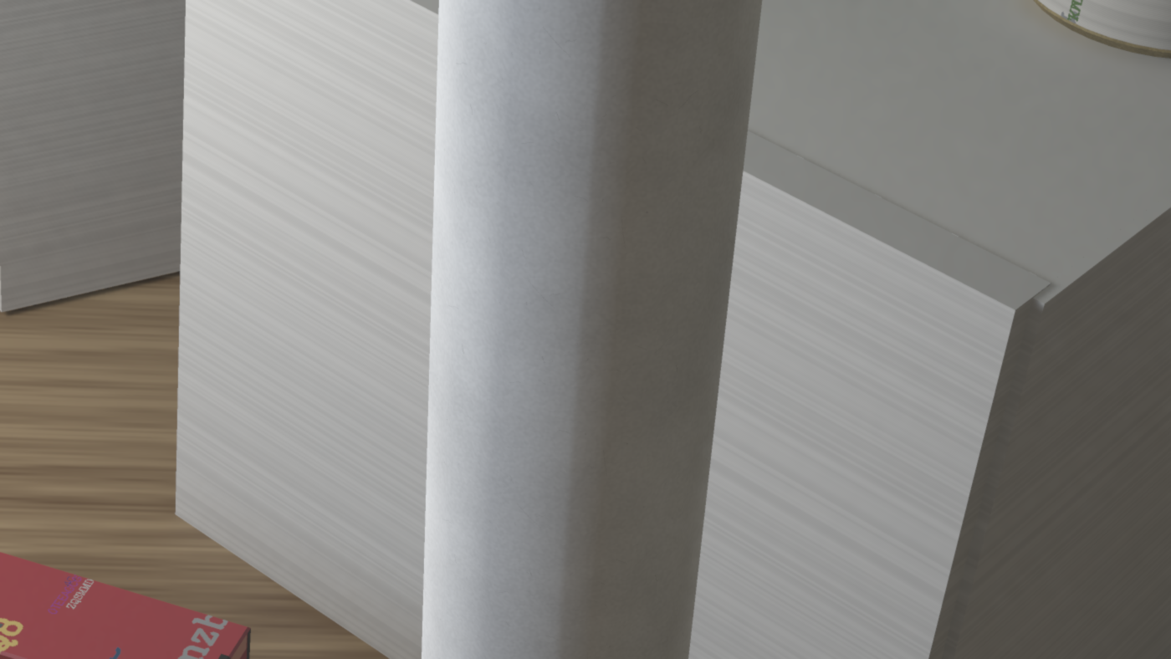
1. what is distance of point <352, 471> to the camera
87.4cm
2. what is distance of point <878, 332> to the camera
70.0cm
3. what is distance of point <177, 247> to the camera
106.4cm
